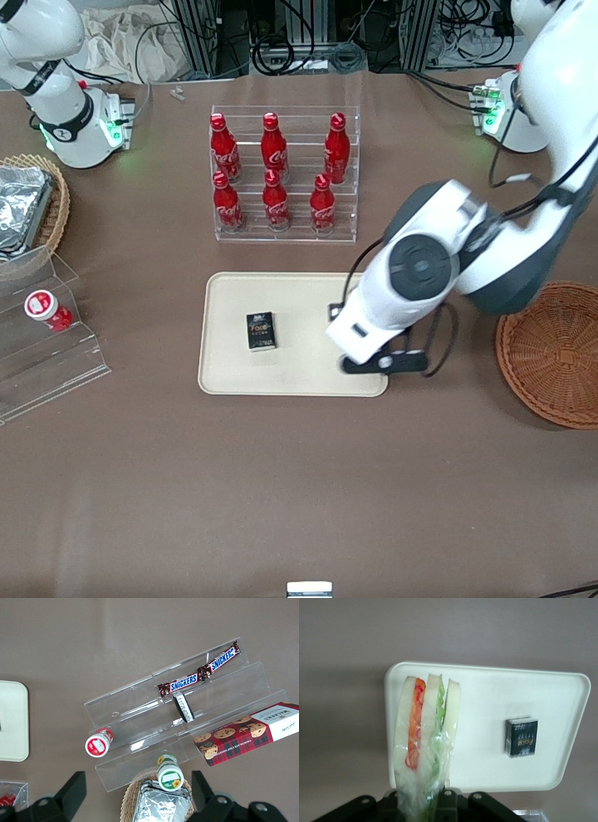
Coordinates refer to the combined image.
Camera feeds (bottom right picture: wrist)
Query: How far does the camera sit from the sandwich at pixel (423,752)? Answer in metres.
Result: About 0.13 metres.
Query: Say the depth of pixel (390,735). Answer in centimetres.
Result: It's roughly 34 centimetres from the lens.
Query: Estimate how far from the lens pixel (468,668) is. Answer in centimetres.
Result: Roughly 32 centimetres.
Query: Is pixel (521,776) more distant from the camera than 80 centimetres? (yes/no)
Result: no
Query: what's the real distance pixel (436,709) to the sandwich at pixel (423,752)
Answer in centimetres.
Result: It's about 3 centimetres.
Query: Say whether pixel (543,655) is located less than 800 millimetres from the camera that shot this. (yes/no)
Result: yes
